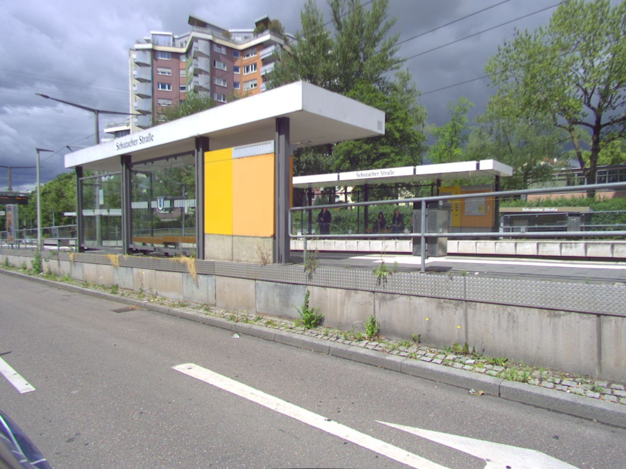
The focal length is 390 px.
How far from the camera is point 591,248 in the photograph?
10700 millimetres

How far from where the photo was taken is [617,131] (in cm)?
2489

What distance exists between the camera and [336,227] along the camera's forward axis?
31.2 metres

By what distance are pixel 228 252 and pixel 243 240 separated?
1.59 ft

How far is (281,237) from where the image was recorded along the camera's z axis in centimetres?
628

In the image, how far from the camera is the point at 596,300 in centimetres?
347

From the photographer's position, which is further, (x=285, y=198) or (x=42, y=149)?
(x=42, y=149)

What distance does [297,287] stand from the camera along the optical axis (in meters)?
5.96

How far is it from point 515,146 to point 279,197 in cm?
3413

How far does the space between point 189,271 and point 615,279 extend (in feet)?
22.3

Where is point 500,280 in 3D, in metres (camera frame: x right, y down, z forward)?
(1.93, 0.46, 4.00)

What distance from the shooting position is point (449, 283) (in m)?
4.35

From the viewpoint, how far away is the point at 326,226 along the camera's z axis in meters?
19.1

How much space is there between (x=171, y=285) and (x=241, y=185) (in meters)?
3.14

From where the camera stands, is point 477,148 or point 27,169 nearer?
point 477,148

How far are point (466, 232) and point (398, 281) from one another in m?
1.02

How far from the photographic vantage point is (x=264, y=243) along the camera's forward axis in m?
6.51

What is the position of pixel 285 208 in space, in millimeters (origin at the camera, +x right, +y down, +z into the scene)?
(-441, -398, 6228)

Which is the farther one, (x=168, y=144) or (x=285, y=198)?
(x=168, y=144)

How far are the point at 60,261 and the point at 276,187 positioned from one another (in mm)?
11252

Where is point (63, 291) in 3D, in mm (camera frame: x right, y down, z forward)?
(-7108, 1594, 11192)

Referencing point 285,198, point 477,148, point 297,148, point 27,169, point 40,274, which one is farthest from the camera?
point 27,169

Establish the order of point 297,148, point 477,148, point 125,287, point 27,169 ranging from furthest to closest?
1. point 27,169
2. point 477,148
3. point 125,287
4. point 297,148
